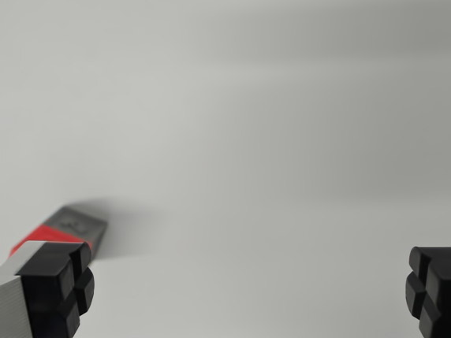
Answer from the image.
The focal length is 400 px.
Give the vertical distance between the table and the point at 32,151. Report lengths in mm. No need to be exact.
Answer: 0 mm
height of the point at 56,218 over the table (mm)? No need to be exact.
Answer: 28 mm
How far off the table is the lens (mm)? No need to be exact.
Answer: 428 mm
